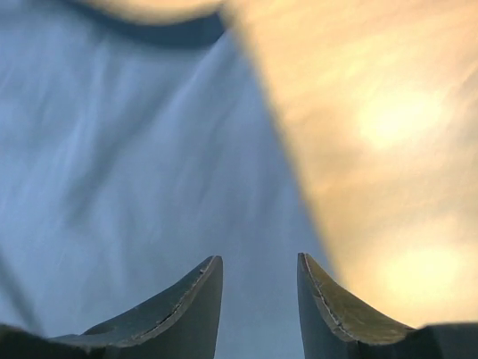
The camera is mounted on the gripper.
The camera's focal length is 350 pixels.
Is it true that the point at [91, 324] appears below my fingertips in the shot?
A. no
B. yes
B
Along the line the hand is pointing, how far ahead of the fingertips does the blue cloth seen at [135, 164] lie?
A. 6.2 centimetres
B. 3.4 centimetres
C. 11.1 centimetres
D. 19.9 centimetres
C
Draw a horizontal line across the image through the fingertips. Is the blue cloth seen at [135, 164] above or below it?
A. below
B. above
B
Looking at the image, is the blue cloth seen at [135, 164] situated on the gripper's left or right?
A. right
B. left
B
